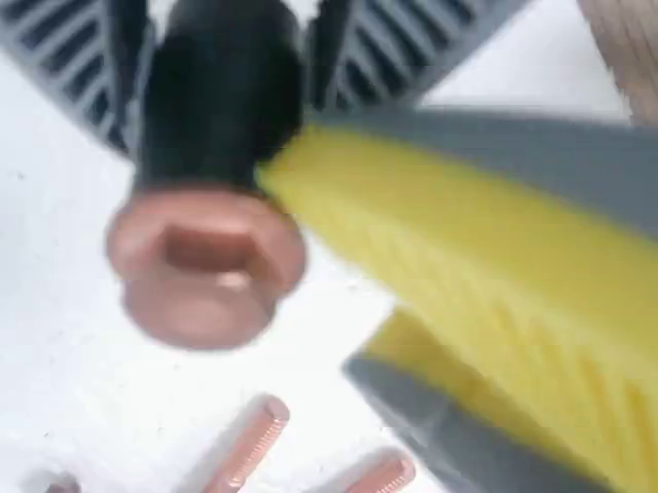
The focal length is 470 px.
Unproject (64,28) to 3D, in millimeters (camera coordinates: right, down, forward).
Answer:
(-56, -45, 101)

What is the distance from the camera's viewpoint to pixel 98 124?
0.122 m

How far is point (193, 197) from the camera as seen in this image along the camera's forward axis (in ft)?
0.316

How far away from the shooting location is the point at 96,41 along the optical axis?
105mm

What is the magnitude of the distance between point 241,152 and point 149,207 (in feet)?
0.077

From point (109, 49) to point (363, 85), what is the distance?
0.190 ft

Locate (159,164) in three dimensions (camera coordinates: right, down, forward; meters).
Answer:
(-0.036, -0.016, 0.103)

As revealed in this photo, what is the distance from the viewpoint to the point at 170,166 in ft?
0.332

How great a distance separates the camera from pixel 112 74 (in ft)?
0.359

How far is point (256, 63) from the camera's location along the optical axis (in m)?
0.118

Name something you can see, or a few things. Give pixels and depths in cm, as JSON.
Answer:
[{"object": "black sleeve", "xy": [215, 103], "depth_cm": 11.0}]

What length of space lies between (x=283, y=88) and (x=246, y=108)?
0.049ft

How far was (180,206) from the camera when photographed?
3.79 inches

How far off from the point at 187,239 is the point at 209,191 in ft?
0.037

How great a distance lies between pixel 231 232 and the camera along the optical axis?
0.320 ft
